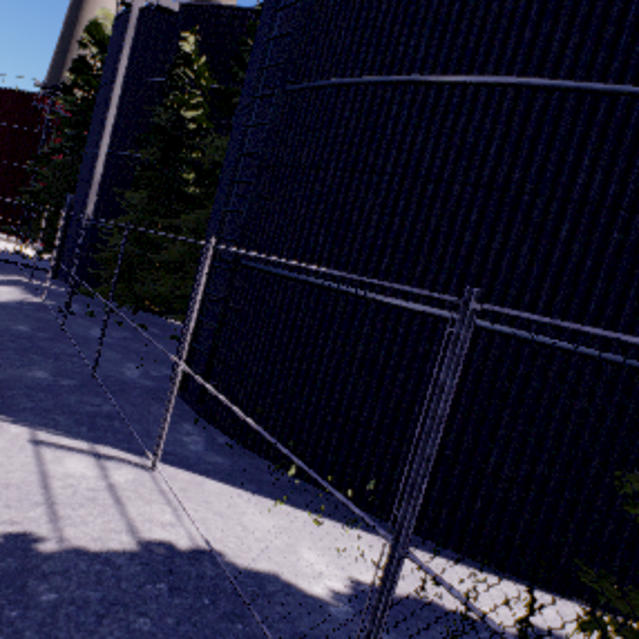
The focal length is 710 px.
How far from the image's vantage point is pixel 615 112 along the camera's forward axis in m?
9.19

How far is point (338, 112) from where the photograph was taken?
11.4 m

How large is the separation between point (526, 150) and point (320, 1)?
493cm

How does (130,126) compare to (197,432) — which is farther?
(130,126)

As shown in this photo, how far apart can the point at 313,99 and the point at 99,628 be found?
9.06 m

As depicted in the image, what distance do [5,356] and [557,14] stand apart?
460 inches

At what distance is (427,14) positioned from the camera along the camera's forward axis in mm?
10498

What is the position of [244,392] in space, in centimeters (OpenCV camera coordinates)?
(-133, 124, 1200)

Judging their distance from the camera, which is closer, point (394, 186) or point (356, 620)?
point (356, 620)

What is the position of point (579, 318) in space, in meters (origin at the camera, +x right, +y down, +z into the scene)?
(3.07, 0.00, 9.20)

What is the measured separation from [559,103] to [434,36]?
6.85ft

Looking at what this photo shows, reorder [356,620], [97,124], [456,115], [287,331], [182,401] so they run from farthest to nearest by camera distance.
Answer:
1. [97,124]
2. [182,401]
3. [287,331]
4. [456,115]
5. [356,620]

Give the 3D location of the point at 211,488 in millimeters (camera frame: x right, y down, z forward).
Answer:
(-1473, 2229, 9235)

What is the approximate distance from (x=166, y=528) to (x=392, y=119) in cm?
658

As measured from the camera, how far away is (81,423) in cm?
1058

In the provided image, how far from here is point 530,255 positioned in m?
9.47

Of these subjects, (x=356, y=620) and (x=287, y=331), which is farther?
(x=287, y=331)

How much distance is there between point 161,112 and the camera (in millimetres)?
25487

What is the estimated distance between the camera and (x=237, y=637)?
5737 mm

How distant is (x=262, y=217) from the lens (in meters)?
12.5

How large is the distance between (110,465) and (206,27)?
906 inches

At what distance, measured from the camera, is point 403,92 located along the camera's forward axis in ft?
34.7

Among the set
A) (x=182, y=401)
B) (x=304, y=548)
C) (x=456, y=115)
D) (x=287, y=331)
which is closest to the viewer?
(x=304, y=548)
